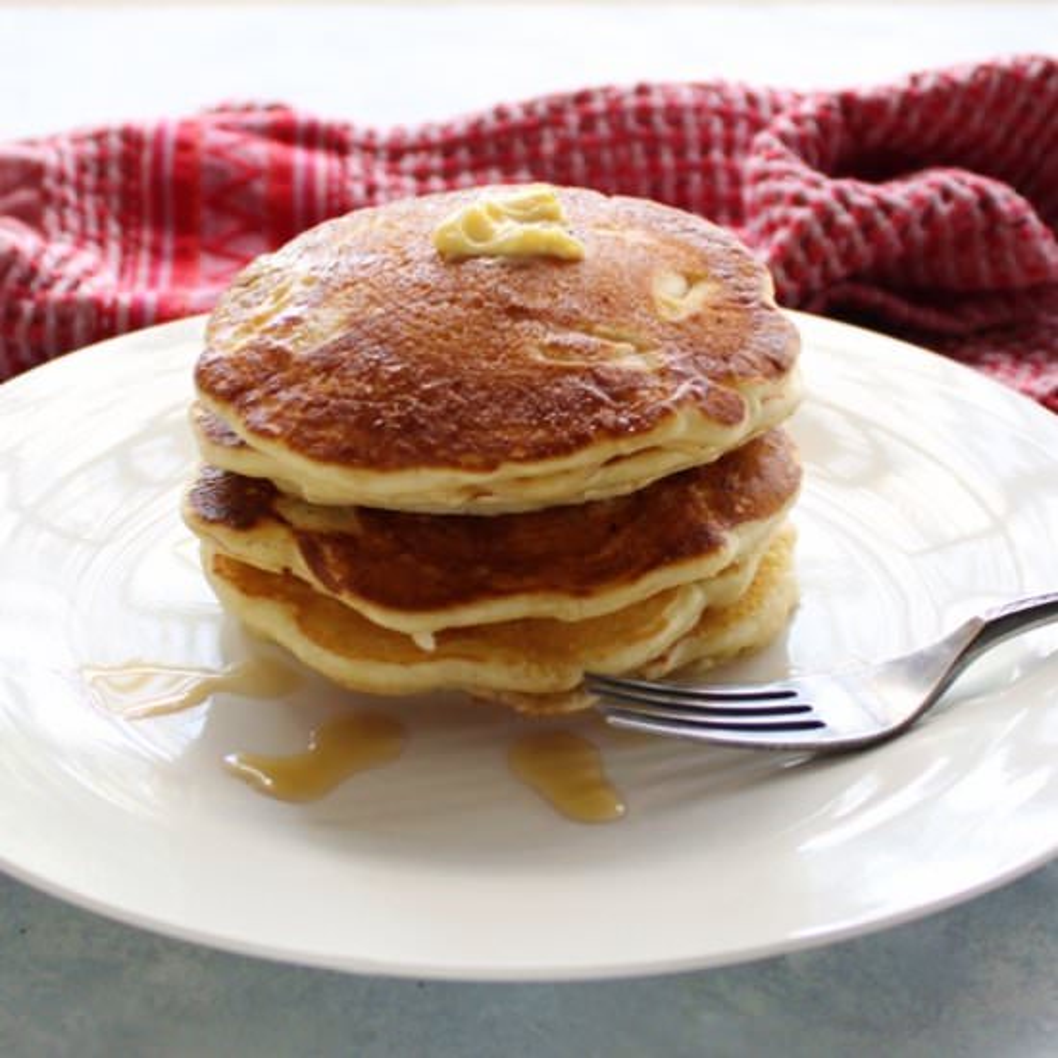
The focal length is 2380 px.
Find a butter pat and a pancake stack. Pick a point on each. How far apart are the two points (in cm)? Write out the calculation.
Butter pat: at (510, 227), depth: about 51.4 cm
Pancake stack: at (503, 445), depth: about 46.7 cm
Difference in the image plane: about 4.9 cm
Depth difference = 51.4 - 46.7 = 4.7 cm
Distance = sqrt(difference in the image plane^2 + depth difference^2) = sqrt(4.9^2 + 4.7^2) = 6.8 cm
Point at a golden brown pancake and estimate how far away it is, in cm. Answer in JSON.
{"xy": [508, 547], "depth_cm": 48.4}
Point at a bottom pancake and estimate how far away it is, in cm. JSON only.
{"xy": [516, 649], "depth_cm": 48.5}
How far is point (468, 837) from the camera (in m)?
0.46
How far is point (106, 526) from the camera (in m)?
0.55
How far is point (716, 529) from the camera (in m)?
0.49
